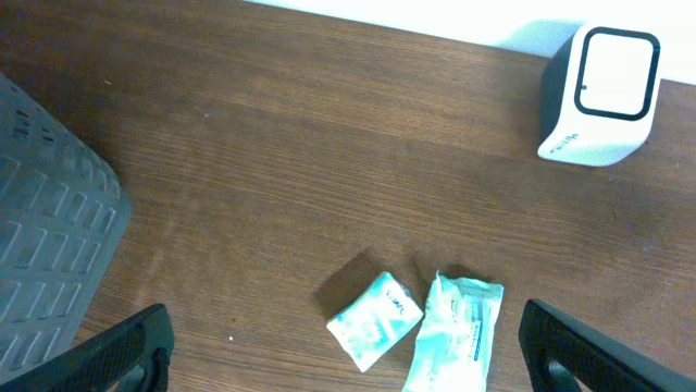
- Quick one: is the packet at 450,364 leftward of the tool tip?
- No.
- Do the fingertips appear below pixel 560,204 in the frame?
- Yes.
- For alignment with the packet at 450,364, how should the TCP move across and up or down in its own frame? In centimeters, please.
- Right 8.8 centimeters / down 18.9 centimeters.
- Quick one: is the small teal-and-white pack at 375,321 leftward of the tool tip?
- No.
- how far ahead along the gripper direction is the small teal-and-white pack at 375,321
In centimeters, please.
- ~16.5 centimeters.
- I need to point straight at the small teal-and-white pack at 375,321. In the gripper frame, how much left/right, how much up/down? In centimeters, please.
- Right 2.4 centimeters / down 16.8 centimeters.
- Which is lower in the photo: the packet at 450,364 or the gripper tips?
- The packet at 450,364.
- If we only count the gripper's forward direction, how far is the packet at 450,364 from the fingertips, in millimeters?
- ~137 millimeters.
